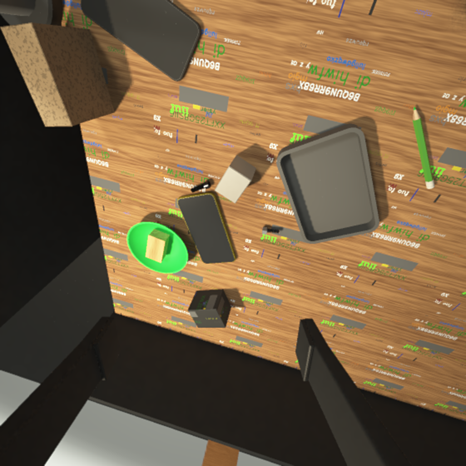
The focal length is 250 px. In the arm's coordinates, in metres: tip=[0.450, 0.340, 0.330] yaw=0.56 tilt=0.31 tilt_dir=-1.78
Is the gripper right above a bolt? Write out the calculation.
Bolt: pixel (201, 186)
Spot straight below the gripper: (269, 152)
Gap right in the picture ≈ -0.103 m
Gap up in the picture ≈ -0.064 m
Picture right, in the arm's axes = (cos(yaw), sin(yaw)) = (cos(0.56), sin(0.56)) = (0.847, 0.531)
Picture up, in the arm's axes = (-sin(yaw), cos(yaw)) = (-0.531, 0.847)
Move = gap right * picture right + gap up * picture up = -0.103 * (0.847, 0.531) + (-0.064) * (-0.531, 0.847) = (-0.053, -0.109) m
Target = tip + move = (0.450, 0.340) + (-0.053, -0.109) = (0.397, 0.231) m
Length of the move = sqrt((-0.053)^2 + (-0.109)^2) = 0.121 m
Lined up (within 0.02 m)? 0.121 >= 0.02, so no
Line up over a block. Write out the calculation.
Block: pixel (235, 179)
Spot straight below the gripper: (269, 152)
Gap right in the picture ≈ -0.038 m
Gap up in the picture ≈ -0.026 m
Picture right, in the arm's axes = (cos(yaw), sin(yaw)) = (cos(0.56), sin(0.56)) = (0.847, 0.531)
Picture up, in the arm's axes = (-sin(yaw), cos(yaw)) = (-0.531, 0.847)
Move = gap right * picture right + gap up * picture up = -0.038 * (0.847, 0.531) + (-0.026) * (-0.531, 0.847) = (-0.018, -0.042) m
Target = tip + move = (0.450, 0.340) + (-0.018, -0.042) = (0.432, 0.298) m
Length of the move = sqrt((-0.018)^2 + (-0.042)^2) = 0.046 m
Lined up before moving (within 0.02 m)? 0.046 >= 0.02, so no
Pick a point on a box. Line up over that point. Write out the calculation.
Box: pixel (60, 71)
Spot straight below the gripper: (269, 152)
Gap right in the picture ≈ -0.244 m
Gap up in the picture ≈ 0.094 m
Picture right, in the arm's axes = (cos(yaw), sin(yaw)) = (cos(0.56), sin(0.56)) = (0.847, 0.531)
Picture up, in the arm's axes = (-sin(yaw), cos(yaw)) = (-0.531, 0.847)
Move = gap right * picture right + gap up * picture up = -0.244 * (0.847, 0.531) + 0.094 * (-0.531, 0.847) = (-0.257, -0.050) m
Target = tip + move = (0.450, 0.340) + (-0.257, -0.050) = (0.193, 0.290) m
Length of the move = sqrt((-0.257)^2 + (-0.050)^2) = 0.262 m
Lined up before moving (within 0.02 m)? 0.262 >= 0.02, so no
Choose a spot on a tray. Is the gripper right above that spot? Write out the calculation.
Tray: pixel (329, 185)
Spot straight below the gripper: (269, 152)
Gap right in the picture ≈ 0.095 m
Gap up in the picture ≈ -0.039 m
Picture right, in the arm's axes = (cos(yaw), sin(yaw)) = (cos(0.56), sin(0.56)) = (0.847, 0.531)
Picture up, in the arm's axes = (-sin(yaw), cos(yaw)) = (-0.531, 0.847)
Move = gap right * picture right + gap up * picture up = 0.095 * (0.847, 0.531) + (-0.039) * (-0.531, 0.847) = (0.101, 0.017) m
Target = tip + move = (0.450, 0.340) + (0.101, 0.017) = (0.551, 0.357) m
Length of the move = sqrt(0.101^2 + 0.017^2) = 0.102 m
Lined up (within 0.02 m)? 0.102 >= 0.02, so no
